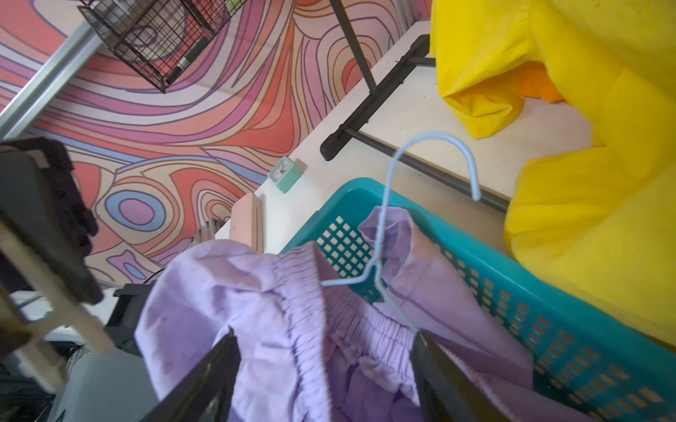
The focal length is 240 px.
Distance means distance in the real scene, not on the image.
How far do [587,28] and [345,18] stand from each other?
335 mm

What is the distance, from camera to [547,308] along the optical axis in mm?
130

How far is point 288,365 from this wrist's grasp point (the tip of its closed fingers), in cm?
7.1

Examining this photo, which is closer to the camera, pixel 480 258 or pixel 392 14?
pixel 480 258

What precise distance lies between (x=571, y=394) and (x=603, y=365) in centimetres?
6.8

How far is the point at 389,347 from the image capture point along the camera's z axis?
167 millimetres

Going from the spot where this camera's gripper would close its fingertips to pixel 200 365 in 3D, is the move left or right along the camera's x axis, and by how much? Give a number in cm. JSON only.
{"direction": "left", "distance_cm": 4.0}

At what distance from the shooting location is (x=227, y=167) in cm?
61.0

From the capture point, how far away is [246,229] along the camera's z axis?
477 mm

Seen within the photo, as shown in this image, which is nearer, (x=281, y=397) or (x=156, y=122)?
(x=281, y=397)

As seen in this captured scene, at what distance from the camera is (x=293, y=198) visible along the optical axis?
1.612 ft

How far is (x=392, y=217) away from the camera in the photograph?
0.207 m

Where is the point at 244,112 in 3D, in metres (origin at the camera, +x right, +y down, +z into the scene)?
(-0.195, -0.221, 0.566)

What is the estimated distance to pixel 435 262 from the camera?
0.573 feet

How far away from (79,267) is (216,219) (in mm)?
597

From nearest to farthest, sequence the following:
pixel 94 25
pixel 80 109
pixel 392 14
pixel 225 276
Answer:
pixel 225 276 → pixel 94 25 → pixel 80 109 → pixel 392 14

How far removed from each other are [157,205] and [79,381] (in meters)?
0.455

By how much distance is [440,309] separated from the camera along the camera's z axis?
16.8 cm

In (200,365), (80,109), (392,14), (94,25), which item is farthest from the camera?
(392,14)

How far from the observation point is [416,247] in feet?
0.586

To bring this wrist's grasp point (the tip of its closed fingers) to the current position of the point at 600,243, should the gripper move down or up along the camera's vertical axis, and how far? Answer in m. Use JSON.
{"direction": "up", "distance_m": 0.037}

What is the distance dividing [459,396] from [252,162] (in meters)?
0.636

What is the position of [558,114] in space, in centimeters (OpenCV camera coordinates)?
(27.7, -10.8, 28.1)

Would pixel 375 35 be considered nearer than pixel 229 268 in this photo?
No

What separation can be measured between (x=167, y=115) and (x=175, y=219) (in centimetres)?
24.3

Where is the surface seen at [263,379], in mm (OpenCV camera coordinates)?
(-40, 100, 150)

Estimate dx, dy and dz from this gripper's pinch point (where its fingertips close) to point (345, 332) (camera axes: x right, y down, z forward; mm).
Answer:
(14, 35, 84)
